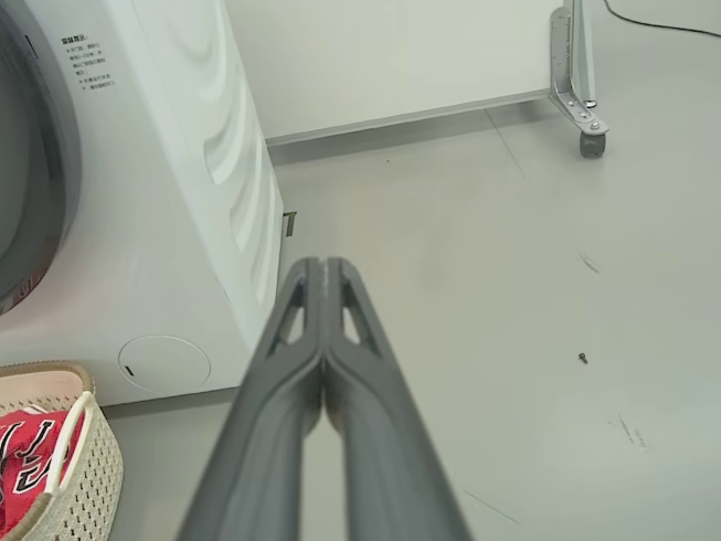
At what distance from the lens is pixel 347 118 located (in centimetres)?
96.9

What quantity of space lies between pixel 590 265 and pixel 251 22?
0.635 m

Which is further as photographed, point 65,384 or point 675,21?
point 675,21

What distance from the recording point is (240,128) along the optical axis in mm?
721

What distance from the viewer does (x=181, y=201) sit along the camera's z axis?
468mm

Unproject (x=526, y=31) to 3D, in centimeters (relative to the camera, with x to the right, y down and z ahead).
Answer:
(25.4, -37.2, 86.5)

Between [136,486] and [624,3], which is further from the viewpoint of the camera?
[624,3]

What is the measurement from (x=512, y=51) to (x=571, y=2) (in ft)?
0.336

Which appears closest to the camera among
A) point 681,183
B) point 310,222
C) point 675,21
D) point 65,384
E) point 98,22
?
point 98,22

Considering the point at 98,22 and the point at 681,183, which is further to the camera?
the point at 681,183

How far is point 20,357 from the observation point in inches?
21.96

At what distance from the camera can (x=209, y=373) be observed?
0.593m

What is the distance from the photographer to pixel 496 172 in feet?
2.888

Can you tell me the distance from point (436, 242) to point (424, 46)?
0.345 metres

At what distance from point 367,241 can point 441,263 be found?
13.5 centimetres

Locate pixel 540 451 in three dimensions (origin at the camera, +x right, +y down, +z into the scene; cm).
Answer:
(15.7, 16.0, 49.4)

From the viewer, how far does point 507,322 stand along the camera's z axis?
2.040 ft

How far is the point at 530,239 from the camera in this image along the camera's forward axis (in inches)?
28.57

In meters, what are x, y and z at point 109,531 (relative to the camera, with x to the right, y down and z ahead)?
(-0.248, 0.260, 0.505)

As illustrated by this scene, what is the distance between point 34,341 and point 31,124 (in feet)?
0.897

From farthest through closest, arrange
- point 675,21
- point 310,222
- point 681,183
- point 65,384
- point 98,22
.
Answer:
point 675,21 > point 310,222 > point 681,183 > point 65,384 > point 98,22

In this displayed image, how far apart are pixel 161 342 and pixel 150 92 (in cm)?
26.8

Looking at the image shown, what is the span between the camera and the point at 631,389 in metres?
0.516
